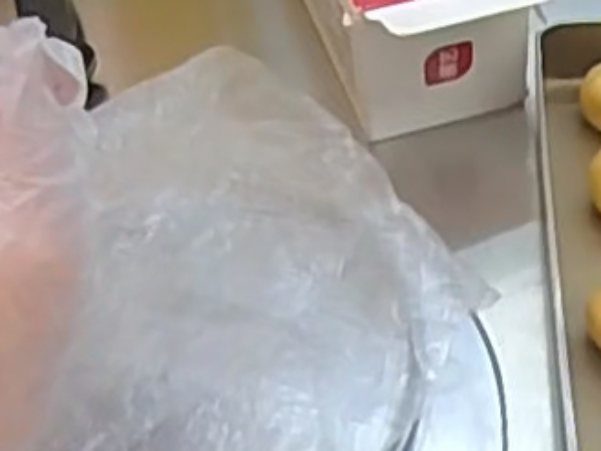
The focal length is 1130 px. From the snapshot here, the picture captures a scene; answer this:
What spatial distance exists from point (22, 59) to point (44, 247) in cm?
4.4

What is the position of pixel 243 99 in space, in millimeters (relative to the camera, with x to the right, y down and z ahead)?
(-18, -41, 364)

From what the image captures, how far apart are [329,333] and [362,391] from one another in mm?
22

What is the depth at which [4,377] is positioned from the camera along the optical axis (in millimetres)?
227

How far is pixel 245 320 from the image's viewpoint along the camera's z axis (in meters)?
0.32

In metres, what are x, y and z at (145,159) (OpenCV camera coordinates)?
(-0.048, -0.021, 0.361)

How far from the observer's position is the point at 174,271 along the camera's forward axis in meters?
0.33

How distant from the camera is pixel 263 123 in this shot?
0.36 metres

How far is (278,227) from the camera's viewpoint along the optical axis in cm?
33.3

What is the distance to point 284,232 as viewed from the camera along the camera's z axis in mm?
332

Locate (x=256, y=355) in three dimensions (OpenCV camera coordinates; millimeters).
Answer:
(-11, 34, 306)

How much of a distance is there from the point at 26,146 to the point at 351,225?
0.390ft

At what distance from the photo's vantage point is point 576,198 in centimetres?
36.8

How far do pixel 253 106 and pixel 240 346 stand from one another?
0.286 feet

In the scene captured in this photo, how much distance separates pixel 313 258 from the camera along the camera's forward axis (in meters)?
0.33

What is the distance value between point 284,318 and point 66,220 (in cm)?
9.5

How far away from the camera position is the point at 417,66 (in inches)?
15.22

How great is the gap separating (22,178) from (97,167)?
0.13m
